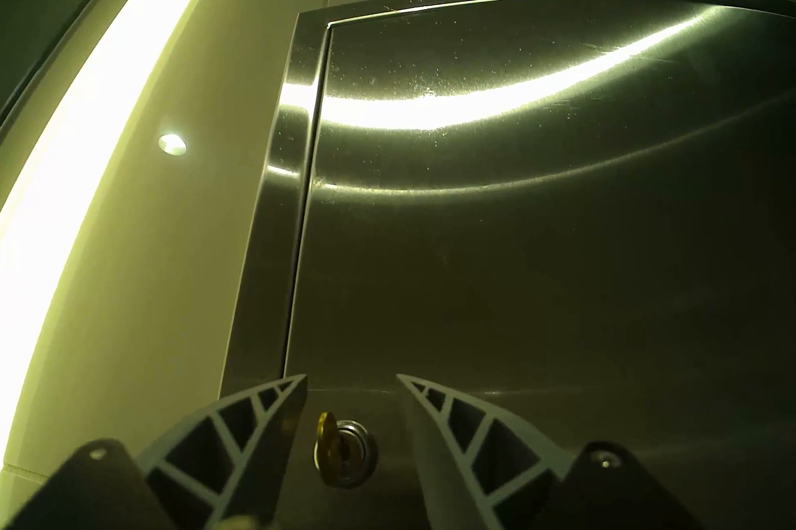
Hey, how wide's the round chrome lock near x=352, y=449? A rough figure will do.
22 millimetres
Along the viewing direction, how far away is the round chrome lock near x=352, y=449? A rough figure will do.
135 millimetres
